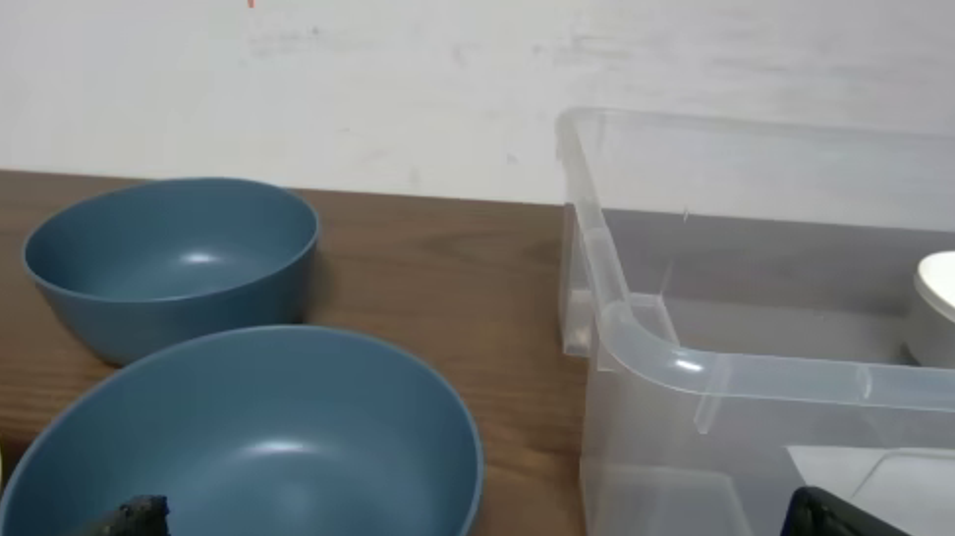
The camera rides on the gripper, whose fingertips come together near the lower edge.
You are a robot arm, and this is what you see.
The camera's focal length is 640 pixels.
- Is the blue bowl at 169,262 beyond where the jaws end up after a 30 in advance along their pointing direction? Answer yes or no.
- no
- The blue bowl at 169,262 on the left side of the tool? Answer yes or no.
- yes
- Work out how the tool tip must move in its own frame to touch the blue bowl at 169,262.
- left by 8.4 in, down by 4.2 in, forward by 14.0 in
